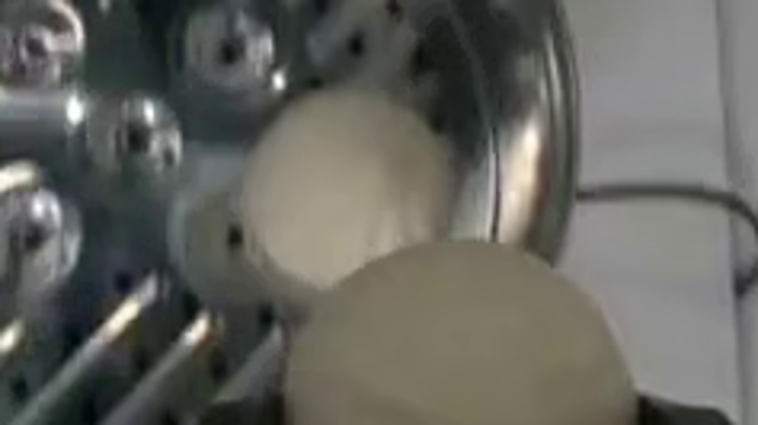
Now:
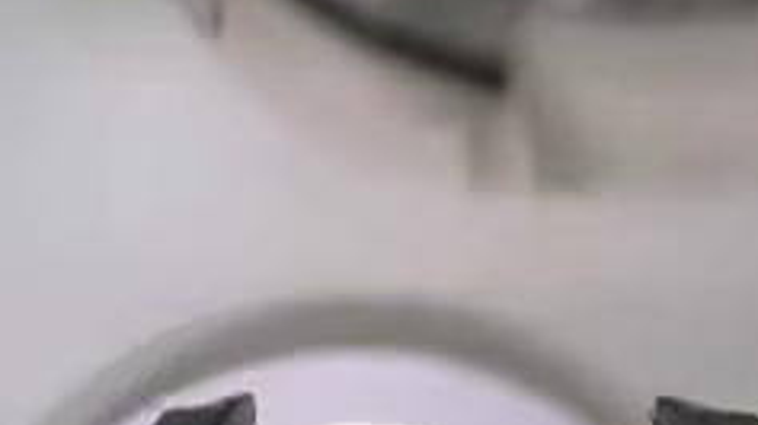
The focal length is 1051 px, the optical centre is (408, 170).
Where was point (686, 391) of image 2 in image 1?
out of view
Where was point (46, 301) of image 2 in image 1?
out of view
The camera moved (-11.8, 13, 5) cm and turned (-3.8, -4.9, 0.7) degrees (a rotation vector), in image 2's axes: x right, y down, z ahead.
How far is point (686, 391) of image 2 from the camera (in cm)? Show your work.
Same point in image 1: out of view, so can't triangulate
Depth by eye ≈ 44.3 cm
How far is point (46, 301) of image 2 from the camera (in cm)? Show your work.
Same point in image 1: out of view, so can't triangulate
Depth by eye ≈ 41.2 cm
